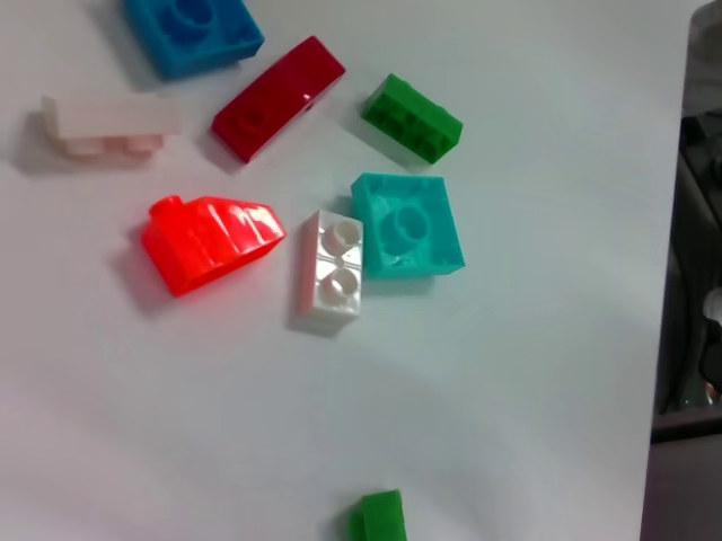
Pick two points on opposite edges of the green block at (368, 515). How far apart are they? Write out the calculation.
True size ≈ 1.5 cm
Edges: (349, 515), (403, 515)
Size in pixels = 403 - 349 = 54 px
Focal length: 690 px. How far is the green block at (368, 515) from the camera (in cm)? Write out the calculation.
Depth = focal length · true size / size in pixels = 690 · 1.5 / 54 = 19.2 cm
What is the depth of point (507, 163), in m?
0.264
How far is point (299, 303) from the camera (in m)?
0.201
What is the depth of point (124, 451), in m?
0.165
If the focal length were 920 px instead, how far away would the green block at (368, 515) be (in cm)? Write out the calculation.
Depth = focal length · true size / size in pixels = 920 · 1.5 / 54 = 25.6 cm
